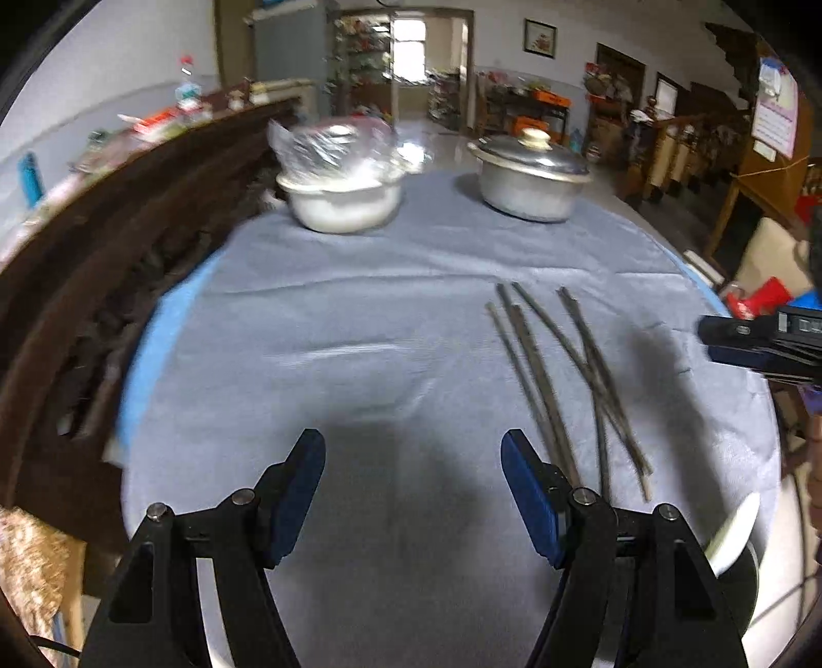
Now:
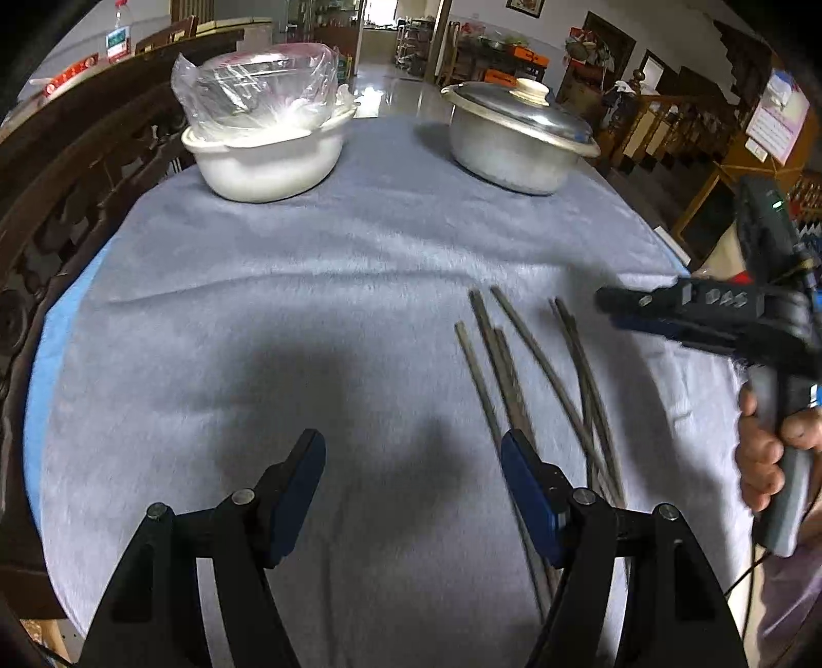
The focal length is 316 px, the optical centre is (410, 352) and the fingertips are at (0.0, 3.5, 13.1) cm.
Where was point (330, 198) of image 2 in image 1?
[394, 232]
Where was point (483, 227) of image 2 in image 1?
[505, 246]
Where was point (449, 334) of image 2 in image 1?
[481, 309]
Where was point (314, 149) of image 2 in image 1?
[383, 195]
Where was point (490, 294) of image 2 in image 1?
[511, 286]
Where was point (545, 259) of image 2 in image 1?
[554, 264]
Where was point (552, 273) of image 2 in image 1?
[559, 273]
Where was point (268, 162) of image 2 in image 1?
[350, 203]
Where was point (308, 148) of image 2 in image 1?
[378, 194]
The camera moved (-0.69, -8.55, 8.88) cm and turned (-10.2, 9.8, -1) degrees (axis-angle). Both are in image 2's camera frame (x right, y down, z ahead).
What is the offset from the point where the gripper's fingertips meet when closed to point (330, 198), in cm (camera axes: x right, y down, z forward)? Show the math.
Match in image 1: (394, 232)
Lens distortion: too large to triangulate
Depth ≈ 28.1 cm
Right of the camera ≈ -8.0 cm
Down from the camera ≈ -15.3 cm
From the fingertips = (right, down, depth) - fingertips = (-8.0, -15.3, 28.1) - (0.0, 3.5, 13.1) = (-8.0, -18.8, 15.0) cm
Between the fingers? no
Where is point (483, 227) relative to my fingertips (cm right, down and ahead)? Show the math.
Match in image 1: (505, 246)
Lens distortion: small
Without the rotation = (505, 246) rotated by (10.2, -9.8, 1) degrees = (456, 185)
Shift in y = 185 - 227 = -42 px
Pixels from centre = 185 - 352 = -167 px
Depth = (focal length × move down - pixels from centre × move ahead) / shift = (316 × (-8.55) - (-167) × 8.88) / (-42) = (-2701.8 - (-1482.96)) / (-42) = -1218.84 / (-42) = 29.0 cm
Right of the camera ≈ 7.2 cm
Down from the camera ≈ -12.4 cm
From the fingertips = (right, down, depth) - fingertips = (7.2, -12.4, 29.0) - (0.0, 3.5, 13.1) = (7.2, -15.9, 15.9) cm
Between the fingers? no
